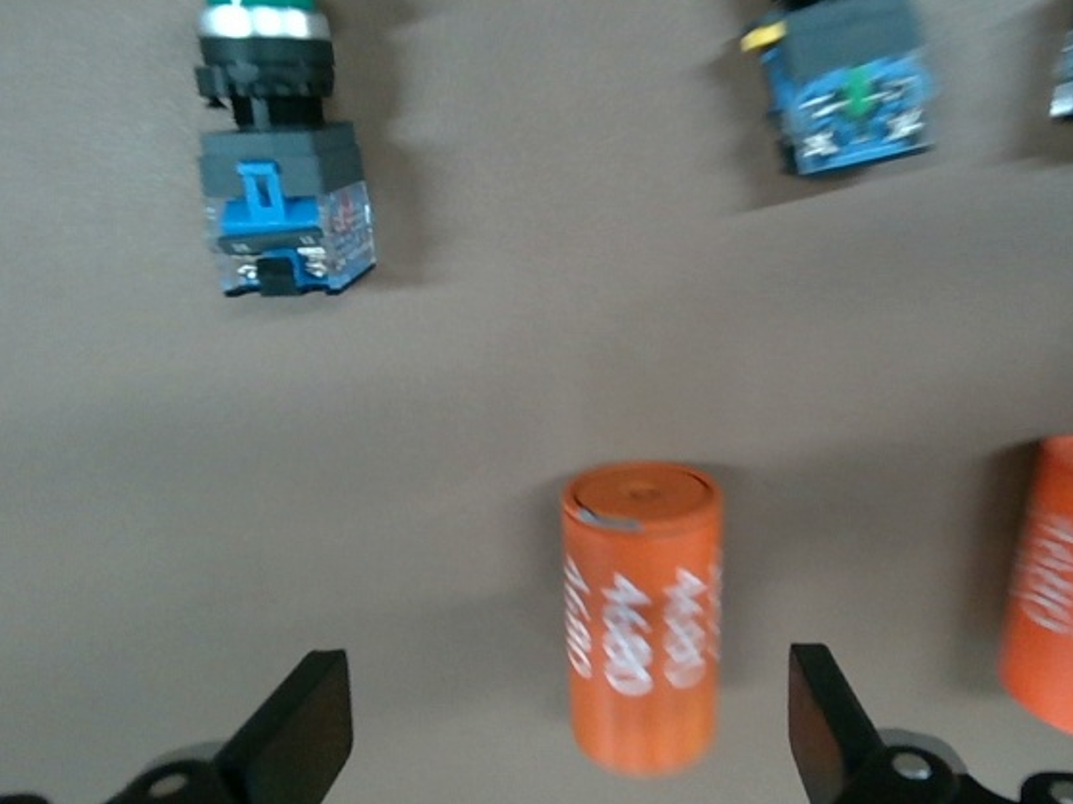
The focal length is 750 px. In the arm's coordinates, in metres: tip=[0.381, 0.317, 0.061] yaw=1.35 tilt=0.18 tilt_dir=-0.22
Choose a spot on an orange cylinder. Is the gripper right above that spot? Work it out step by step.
Orange cylinder: at (642, 522)
Going straight down, the gripper lands at: (581, 578)
Gap right in the image ~ 0.016 m
Gap up in the image ~ 0.016 m
Image right, in the arm's axes = (cos(yaw), sin(yaw)) = (cos(1.35), sin(1.35)) = (0.219, 0.976)
Image up, in the arm's axes = (-sin(yaw), cos(yaw)) = (-0.976, 0.219)
Move = gap right * image right + gap up * image up = 0.016 * (0.219, 0.976) + 0.016 * (-0.976, 0.219) = (-0.012, 0.019) m
Target = tip + move = (0.381, 0.317) + (-0.012, 0.019) = (0.369, 0.336) m
Length of the move = sqrt((-0.012)**2 + 0.019**2) = 0.022 m
Lined up (within 0.02 m)? 0.022 >= 0.02, so no
